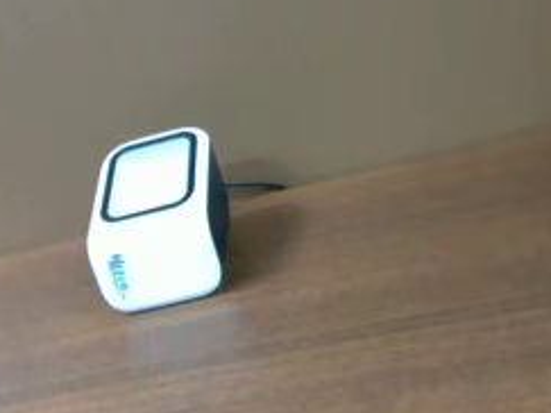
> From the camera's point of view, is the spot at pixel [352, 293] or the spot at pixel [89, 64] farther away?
The spot at pixel [89, 64].
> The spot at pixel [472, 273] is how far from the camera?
0.453 m.
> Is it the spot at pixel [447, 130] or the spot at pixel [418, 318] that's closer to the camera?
The spot at pixel [418, 318].
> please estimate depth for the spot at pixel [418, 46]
0.587 m.
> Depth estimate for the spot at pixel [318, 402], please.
0.395 m.
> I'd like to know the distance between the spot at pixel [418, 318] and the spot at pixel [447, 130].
0.234 m.
